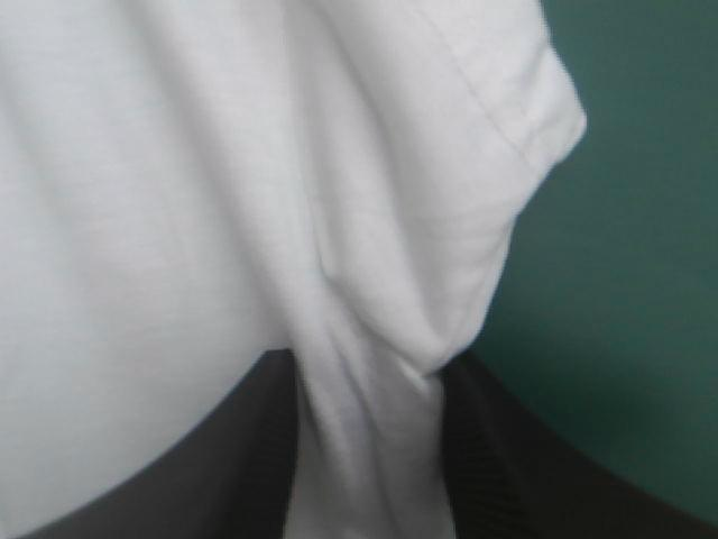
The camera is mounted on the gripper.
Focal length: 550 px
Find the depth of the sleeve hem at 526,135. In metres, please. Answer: Maybe 0.115 metres.
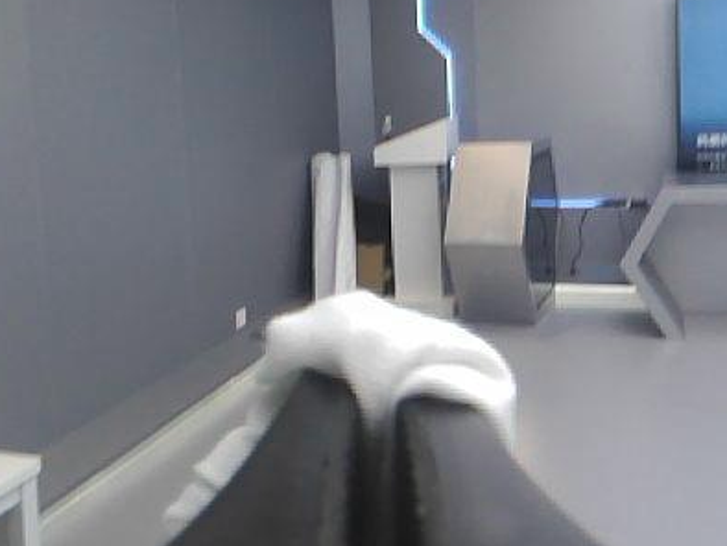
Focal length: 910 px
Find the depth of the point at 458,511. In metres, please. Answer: Maybe 0.081 metres.
